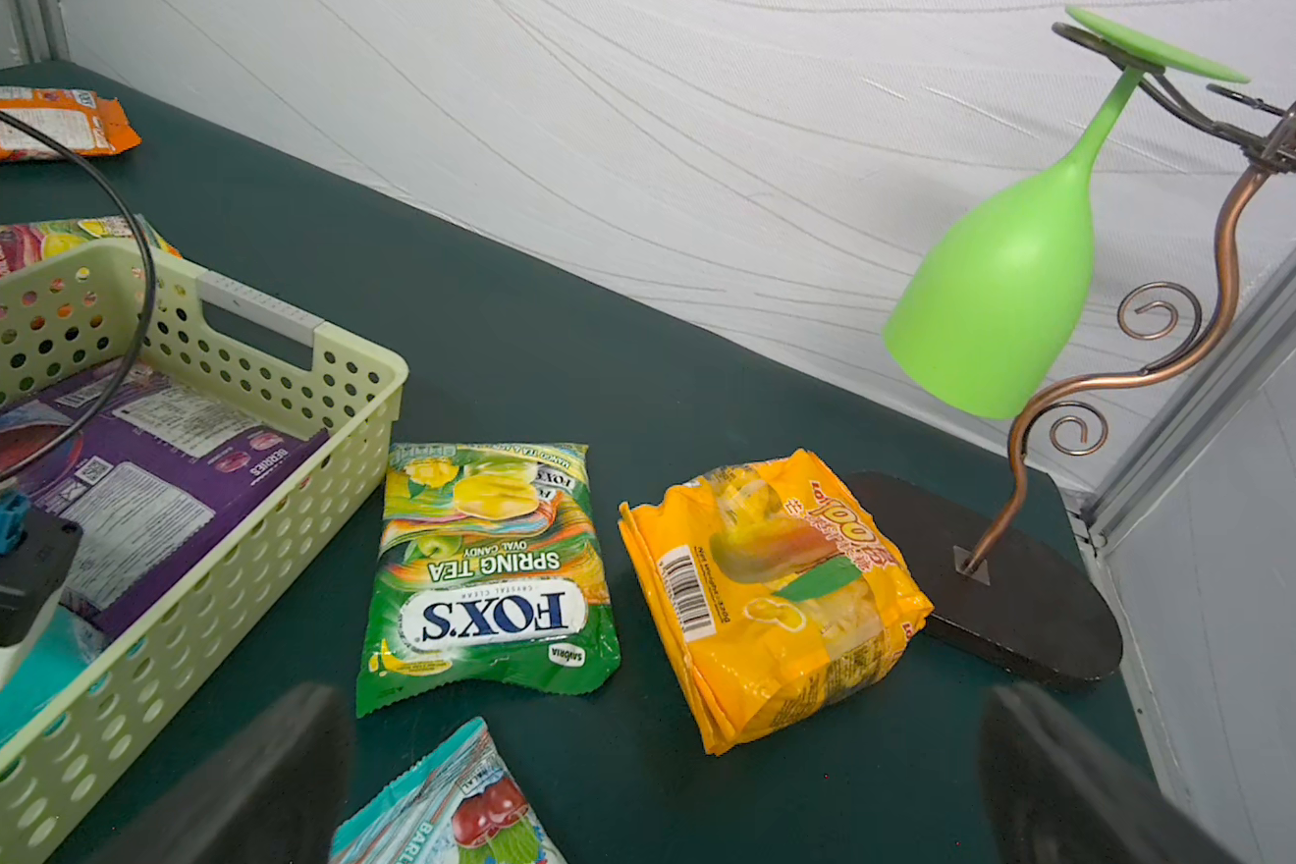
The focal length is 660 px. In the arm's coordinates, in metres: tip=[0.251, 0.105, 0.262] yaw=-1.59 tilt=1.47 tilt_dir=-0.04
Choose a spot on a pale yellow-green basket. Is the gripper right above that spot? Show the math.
Pale yellow-green basket: pixel (260, 528)
Where the gripper would land: below the picture
Offset right in the picture ≈ -0.142 m
Offset up in the picture ≈ 0.165 m
Picture right, in the arm's axes = (cos(yaw), sin(yaw)) = (cos(-1.59), sin(-1.59)) = (-0.019, -1.000)
Picture up, in the arm's axes = (-sin(yaw), cos(yaw)) = (1.000, -0.019)
Move = offset right · picture right + offset up · picture up = -0.142 · (-0.019, -1.000) + 0.165 · (1.000, -0.019) = (0.168, 0.139) m
Goal = tip + move = (0.251, 0.105) + (0.168, 0.139) = (0.419, 0.244) m
Distance to move = √(0.168² + 0.139²) = 0.218 m
Lined up (within 0.02 m)? 0.218 ≥ 0.02, so no
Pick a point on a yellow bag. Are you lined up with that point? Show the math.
Yellow bag: pixel (781, 592)
Where the gripper would land: below the picture
Offset right in the picture ≈ 0.130 m
Offset up in the picture ≈ 0.203 m
Picture right, in the arm's axes = (cos(yaw), sin(yaw)) = (cos(-1.59), sin(-1.59)) = (-0.019, -1.000)
Picture up, in the arm's axes = (-sin(yaw), cos(yaw)) = (1.000, -0.019)
Move = offset right · picture right + offset up · picture up = 0.130 · (-0.019, -1.000) + 0.203 · (1.000, -0.019) = (0.201, -0.134) m
Goal = tip + move = (0.251, 0.105) + (0.201, -0.134) = (0.452, -0.029) m
Distance to move = √(0.201² + (-0.134)²) = 0.242 m
Lined up (within 0.02 m)? 0.242 ≥ 0.02, so no
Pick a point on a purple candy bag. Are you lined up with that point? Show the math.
Purple candy bag: pixel (167, 479)
Where the gripper would land: below the picture
Offset right in the picture ≈ -0.215 m
Offset up in the picture ≈ 0.213 m
Picture right, in the arm's axes = (cos(yaw), sin(yaw)) = (cos(-1.59), sin(-1.59)) = (-0.019, -1.000)
Picture up, in the arm's axes = (-sin(yaw), cos(yaw)) = (1.000, -0.019)
Move = offset right · picture right + offset up · picture up = -0.215 · (-0.019, -1.000) + 0.213 · (1.000, -0.019) = (0.217, 0.211) m
Goal = tip + move = (0.251, 0.105) + (0.217, 0.211) = (0.468, 0.316) m
Distance to move = √(0.217² + 0.211²) = 0.303 m
Lined up (within 0.02 m)? 0.303 ≥ 0.02, so no
